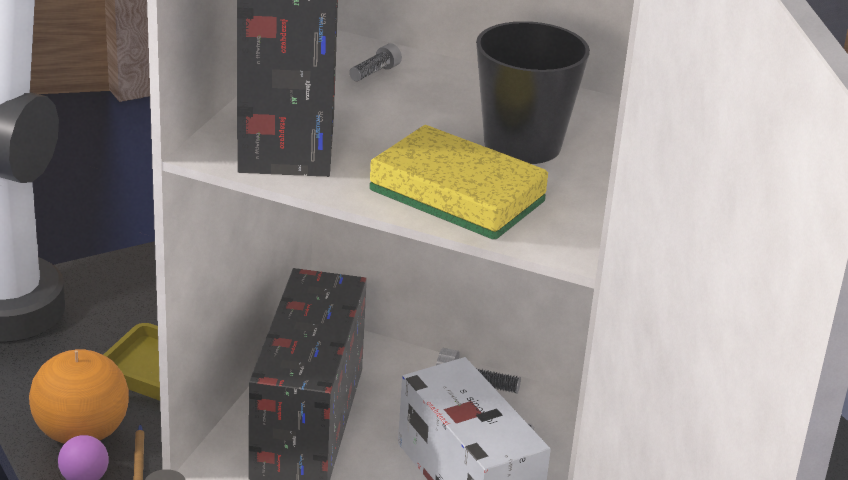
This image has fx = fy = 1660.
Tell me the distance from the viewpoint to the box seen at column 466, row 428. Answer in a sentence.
The z-distance from the camera to the box seen at column 466, row 428 is 1.300 m.
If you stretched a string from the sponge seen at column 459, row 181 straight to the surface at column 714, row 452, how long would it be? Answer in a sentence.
The sponge seen at column 459, row 181 and the surface at column 714, row 452 are 0.336 m apart.
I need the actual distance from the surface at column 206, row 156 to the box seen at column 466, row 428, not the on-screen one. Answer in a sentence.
The Euclidean distance from the surface at column 206, row 156 to the box seen at column 466, row 428 measures 0.301 m.
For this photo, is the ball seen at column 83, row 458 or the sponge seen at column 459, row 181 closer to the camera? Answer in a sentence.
Checking the ball seen at column 83, row 458 against the sponge seen at column 459, row 181, the one with less depth is the sponge.
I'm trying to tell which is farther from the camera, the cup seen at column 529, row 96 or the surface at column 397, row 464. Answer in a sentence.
Of the cup seen at column 529, row 96 and the surface at column 397, row 464, the one with the larger depth is the surface at column 397, row 464.
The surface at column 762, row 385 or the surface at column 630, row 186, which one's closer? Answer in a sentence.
Of the surface at column 630, row 186 and the surface at column 762, row 385, the shallower in depth is the surface at column 762, row 385.
